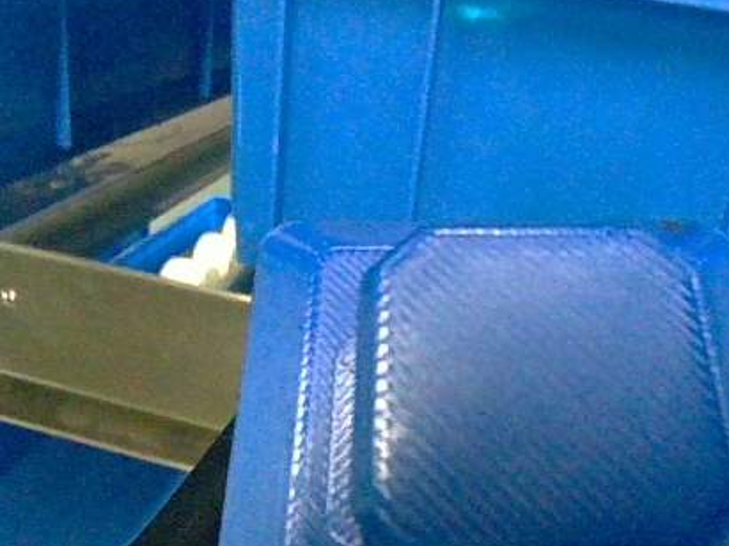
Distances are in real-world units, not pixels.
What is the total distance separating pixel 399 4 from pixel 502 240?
0.242 meters

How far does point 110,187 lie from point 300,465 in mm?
402

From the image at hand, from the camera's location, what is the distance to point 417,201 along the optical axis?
12.54 inches

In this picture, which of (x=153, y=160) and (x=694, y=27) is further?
(x=153, y=160)

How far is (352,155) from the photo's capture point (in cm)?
31.8

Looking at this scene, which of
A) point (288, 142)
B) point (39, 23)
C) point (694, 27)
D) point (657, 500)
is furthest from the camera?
point (39, 23)

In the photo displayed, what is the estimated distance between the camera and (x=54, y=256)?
0.333 m

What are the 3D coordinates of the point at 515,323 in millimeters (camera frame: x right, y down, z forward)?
(14, 5, 65)

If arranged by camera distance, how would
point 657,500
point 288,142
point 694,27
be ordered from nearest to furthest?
point 657,500 < point 694,27 < point 288,142

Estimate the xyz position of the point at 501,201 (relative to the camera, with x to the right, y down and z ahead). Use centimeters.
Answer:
(6.0, -3.2, 30.9)

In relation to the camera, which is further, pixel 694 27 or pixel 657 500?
pixel 694 27

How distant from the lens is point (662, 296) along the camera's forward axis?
0.065 metres

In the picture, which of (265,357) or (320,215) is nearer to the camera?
(265,357)

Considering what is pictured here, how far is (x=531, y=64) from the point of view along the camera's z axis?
0.281 metres

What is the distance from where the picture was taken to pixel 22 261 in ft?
1.115

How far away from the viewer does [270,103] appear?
317 millimetres

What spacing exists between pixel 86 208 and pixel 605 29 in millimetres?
297

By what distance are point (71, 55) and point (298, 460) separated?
43.9cm

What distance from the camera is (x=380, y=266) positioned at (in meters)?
0.067

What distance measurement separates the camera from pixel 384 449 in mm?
63

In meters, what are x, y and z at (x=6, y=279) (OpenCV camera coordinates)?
(-0.166, 0.002, 0.345)

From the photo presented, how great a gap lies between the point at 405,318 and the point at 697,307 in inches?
1.06
